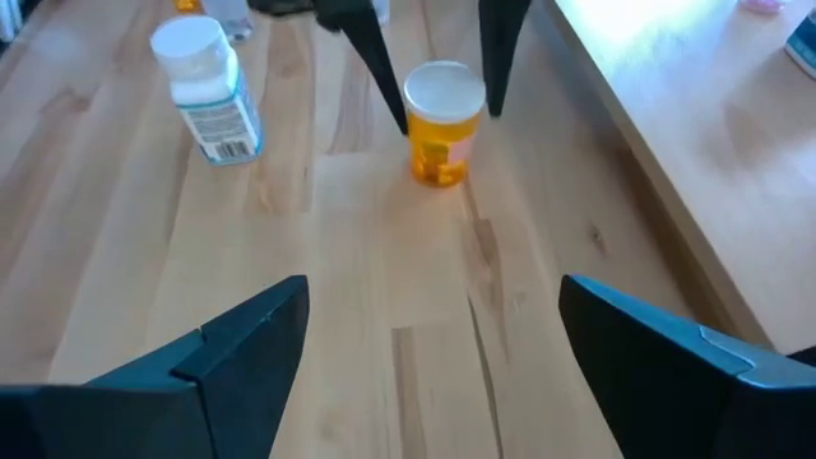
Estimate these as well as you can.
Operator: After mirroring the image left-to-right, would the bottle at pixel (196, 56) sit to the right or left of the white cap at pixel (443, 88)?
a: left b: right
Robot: b: right
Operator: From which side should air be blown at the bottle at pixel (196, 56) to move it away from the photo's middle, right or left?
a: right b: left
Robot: a: right
